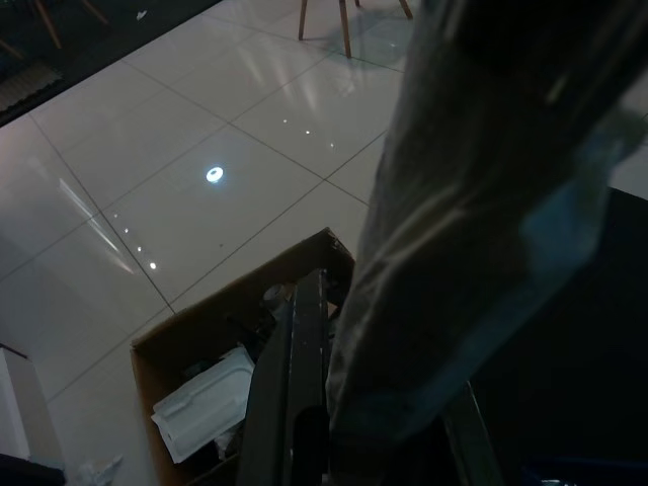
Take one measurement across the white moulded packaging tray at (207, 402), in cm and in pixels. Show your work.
Real span ≈ 10.8 cm
Edge pixels: (191, 380), (226, 430)
Span in the image = √((226 - 191)² + (430 - 380)²) = 61 px
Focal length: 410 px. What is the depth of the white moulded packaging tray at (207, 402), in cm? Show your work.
Depth = focal length · real span / span in the image = 410 · 10.8 / 61 = 72.6 cm
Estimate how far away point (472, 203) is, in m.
0.06
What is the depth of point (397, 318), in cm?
6.7
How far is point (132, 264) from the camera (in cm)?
114.4
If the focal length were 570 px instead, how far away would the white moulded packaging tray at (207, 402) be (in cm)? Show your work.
Depth = focal length · real span / span in the image = 570 · 10.8 / 61 = 100.9 cm
